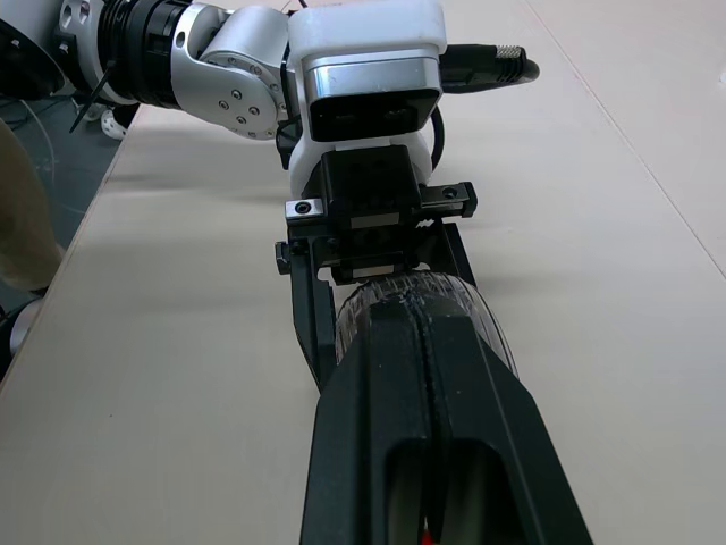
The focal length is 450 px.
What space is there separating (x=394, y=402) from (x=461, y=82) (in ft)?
0.523

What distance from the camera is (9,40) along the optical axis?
0.705ft

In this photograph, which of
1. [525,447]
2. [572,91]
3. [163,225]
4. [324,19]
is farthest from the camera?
[572,91]

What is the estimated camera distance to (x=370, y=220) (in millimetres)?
160

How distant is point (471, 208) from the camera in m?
0.172

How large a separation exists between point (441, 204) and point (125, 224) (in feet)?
0.669

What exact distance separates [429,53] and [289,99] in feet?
0.341

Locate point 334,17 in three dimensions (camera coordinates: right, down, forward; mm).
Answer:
(-9, -70, 121)

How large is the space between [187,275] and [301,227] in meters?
0.108

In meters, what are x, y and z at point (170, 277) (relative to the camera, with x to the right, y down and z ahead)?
(-0.107, 0.003, 0.242)

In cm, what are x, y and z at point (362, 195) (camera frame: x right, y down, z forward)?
(-0.1, -2.7, 15.7)

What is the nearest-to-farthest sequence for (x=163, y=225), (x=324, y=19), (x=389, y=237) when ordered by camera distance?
(x=324, y=19) < (x=389, y=237) < (x=163, y=225)

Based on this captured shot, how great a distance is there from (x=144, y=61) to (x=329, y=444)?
0.232 metres

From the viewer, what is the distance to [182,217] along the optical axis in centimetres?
27.6

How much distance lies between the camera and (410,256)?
0.185 meters

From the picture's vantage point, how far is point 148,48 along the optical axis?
8.54 inches

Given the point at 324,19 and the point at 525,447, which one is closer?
the point at 525,447

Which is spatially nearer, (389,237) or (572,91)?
(389,237)

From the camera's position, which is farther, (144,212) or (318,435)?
(144,212)

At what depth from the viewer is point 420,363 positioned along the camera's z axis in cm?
6.7

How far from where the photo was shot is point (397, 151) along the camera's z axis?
16.4 cm

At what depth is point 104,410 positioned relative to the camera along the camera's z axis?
0.621ft

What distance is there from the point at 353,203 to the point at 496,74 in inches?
3.39
